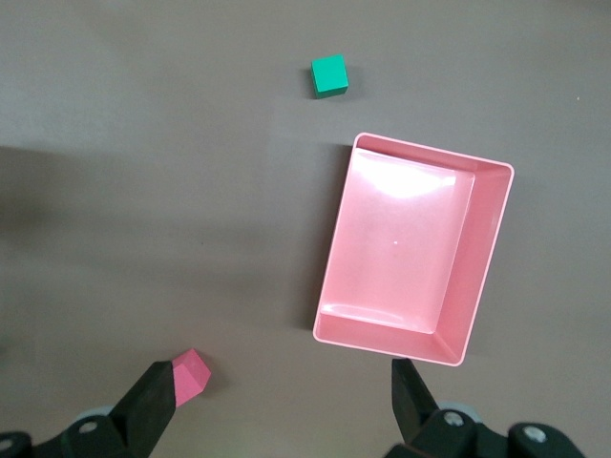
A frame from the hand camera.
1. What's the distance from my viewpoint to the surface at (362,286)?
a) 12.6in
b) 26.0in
b) 26.0in
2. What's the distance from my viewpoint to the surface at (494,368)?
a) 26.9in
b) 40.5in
a) 26.9in
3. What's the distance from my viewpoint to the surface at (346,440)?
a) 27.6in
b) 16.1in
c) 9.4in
a) 27.6in
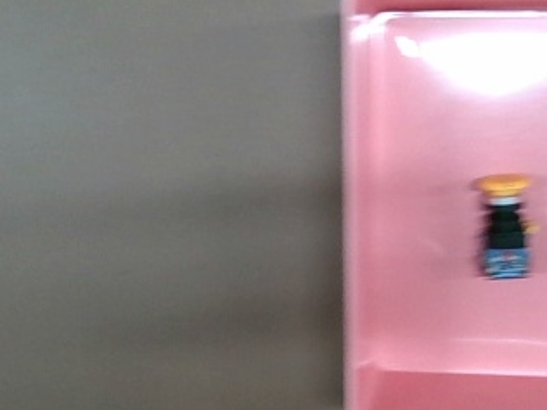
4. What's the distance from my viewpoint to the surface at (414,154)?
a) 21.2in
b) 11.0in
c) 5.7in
a) 21.2in
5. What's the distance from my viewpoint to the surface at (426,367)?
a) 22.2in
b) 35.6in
a) 22.2in
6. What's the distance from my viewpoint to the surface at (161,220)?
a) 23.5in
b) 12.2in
a) 23.5in
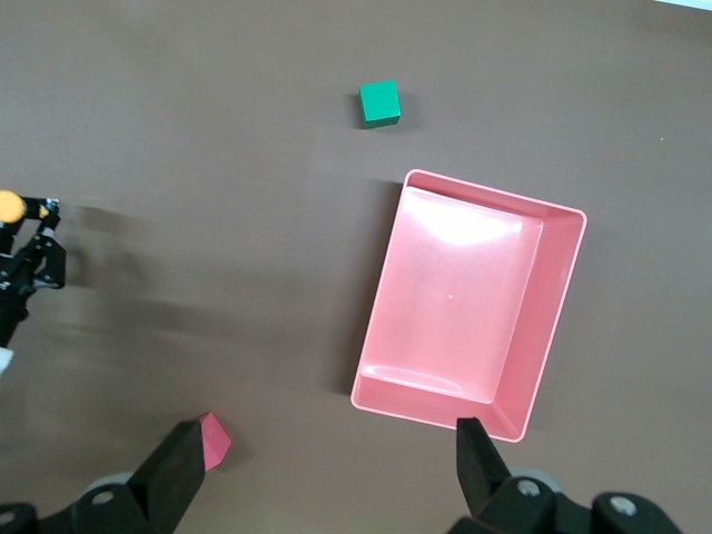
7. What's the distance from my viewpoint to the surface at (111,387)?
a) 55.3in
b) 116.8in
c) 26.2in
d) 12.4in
c) 26.2in
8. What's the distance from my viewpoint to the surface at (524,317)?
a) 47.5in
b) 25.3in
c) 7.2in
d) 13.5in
b) 25.3in
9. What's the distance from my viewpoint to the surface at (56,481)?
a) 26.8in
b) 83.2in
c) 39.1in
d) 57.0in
a) 26.8in
